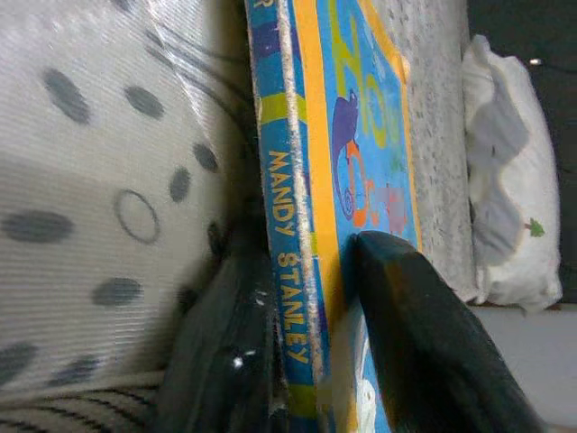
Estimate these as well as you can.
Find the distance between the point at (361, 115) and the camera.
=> 0.139m.
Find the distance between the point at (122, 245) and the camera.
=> 0.068m.
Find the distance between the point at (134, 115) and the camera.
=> 0.071m.
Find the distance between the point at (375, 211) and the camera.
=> 0.142m.
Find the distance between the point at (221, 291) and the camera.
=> 0.072m.
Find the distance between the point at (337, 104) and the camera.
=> 0.114m.
